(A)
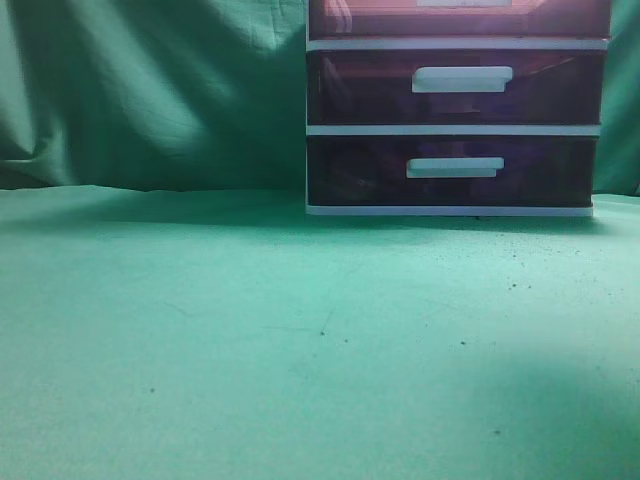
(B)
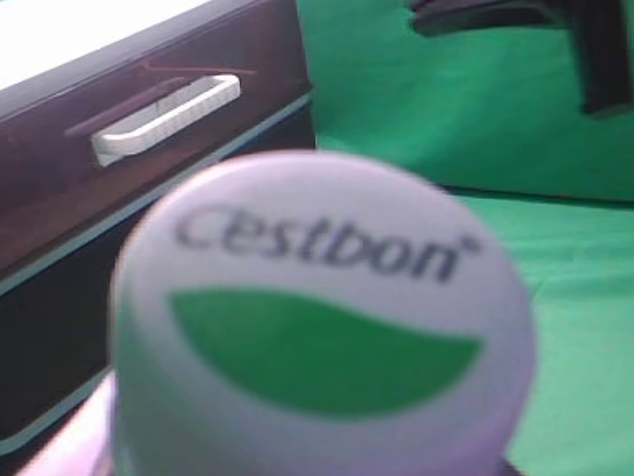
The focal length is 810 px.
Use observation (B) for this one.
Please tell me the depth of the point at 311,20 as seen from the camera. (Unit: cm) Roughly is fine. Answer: 83 cm
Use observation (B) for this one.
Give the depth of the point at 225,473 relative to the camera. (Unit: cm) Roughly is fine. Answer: 6 cm
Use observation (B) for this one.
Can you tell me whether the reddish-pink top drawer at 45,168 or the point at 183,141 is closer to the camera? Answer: the reddish-pink top drawer at 45,168
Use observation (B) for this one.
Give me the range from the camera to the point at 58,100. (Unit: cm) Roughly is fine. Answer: 44 cm
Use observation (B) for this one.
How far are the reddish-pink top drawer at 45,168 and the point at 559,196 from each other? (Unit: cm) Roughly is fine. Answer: 51 cm
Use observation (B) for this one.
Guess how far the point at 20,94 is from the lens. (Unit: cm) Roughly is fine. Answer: 43 cm
